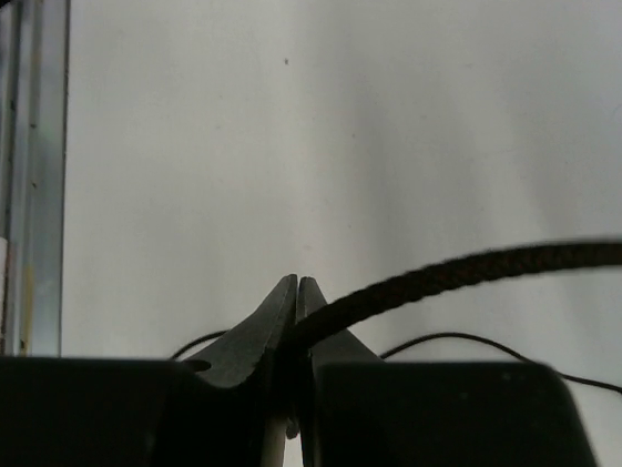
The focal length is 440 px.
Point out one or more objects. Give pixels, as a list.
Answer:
- thin black cord (482, 264)

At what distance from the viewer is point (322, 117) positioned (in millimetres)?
432

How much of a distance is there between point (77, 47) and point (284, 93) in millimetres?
201

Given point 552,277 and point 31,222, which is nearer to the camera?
point 31,222

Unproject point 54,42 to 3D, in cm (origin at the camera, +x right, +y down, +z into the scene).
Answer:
(-24.7, -18.4, 42.0)

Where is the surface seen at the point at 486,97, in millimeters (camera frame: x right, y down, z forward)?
(192, -149, 472)

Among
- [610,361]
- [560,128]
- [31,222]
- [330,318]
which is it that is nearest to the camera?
[330,318]

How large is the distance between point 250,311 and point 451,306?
18.2 centimetres

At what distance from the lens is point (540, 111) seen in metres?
0.478

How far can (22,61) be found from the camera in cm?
41.0

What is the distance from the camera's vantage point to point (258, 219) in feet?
1.278

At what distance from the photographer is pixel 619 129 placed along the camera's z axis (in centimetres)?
48.9

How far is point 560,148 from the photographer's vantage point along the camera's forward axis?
467 millimetres

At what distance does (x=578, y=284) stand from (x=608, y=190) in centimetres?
11.9

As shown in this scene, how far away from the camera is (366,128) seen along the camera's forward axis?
1.431ft

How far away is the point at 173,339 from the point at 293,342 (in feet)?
0.941

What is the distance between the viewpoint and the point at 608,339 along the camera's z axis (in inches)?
15.99

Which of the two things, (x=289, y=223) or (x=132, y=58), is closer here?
(x=289, y=223)
